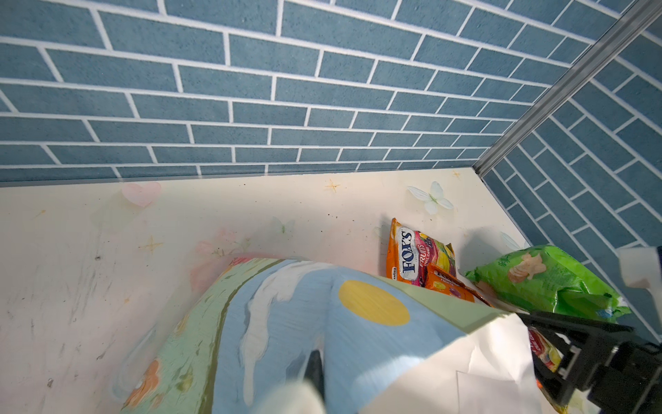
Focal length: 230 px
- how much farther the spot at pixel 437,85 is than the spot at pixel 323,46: 109 millimeters
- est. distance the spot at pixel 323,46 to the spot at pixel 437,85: 239 millimeters
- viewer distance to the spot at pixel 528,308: 376 millimeters
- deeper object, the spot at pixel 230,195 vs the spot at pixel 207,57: the spot at pixel 230,195
